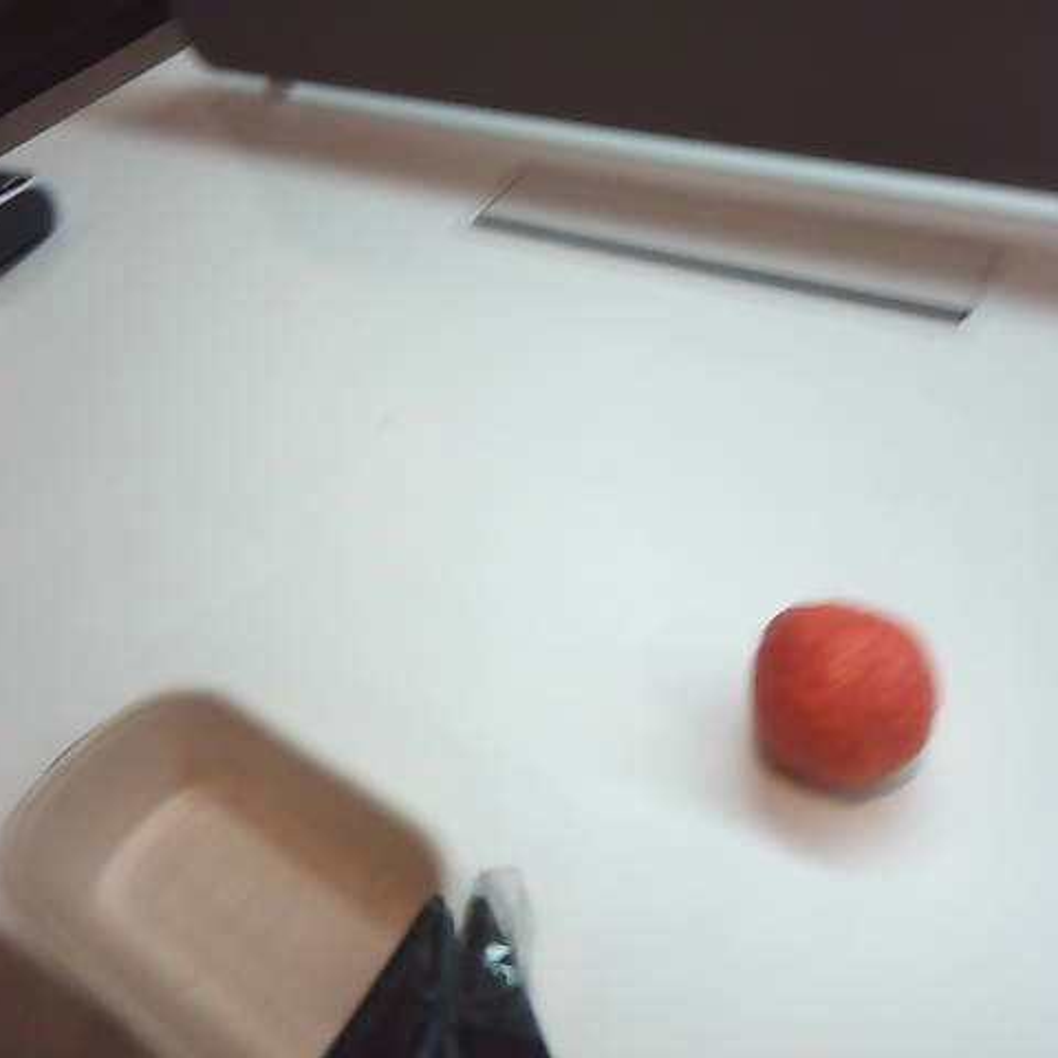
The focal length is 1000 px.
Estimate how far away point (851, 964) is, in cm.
37.5
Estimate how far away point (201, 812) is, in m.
0.448
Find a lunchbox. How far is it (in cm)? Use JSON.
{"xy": [206, 871], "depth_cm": 42.8}
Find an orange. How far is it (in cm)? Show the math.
Pixel: (845, 695)
Endpoints: (752, 699), (937, 699)
Size in the image = 937 - 752 = 185 px
True size ≈ 7.1 cm
Distance from the camera = focal length × true size / size in the image = 1000 × 7.1 / 185 = 38.4 cm
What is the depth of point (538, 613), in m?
0.507
